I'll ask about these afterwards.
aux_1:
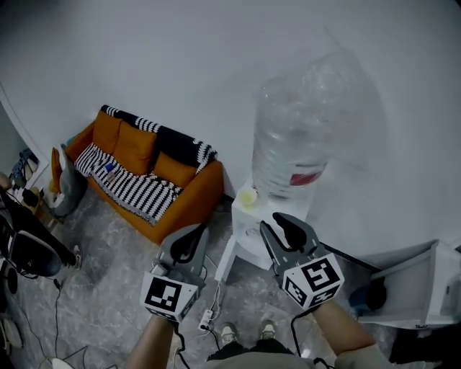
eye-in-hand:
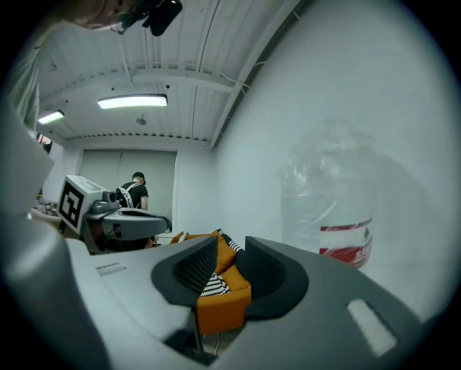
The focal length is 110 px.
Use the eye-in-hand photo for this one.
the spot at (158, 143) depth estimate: 8.2 feet
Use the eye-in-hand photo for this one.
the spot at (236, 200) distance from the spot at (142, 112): 8.0 feet
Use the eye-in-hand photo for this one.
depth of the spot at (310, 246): 0.6 feet
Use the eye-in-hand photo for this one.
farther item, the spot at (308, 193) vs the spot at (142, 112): the spot at (142, 112)
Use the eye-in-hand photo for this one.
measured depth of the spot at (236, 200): 4.6 feet
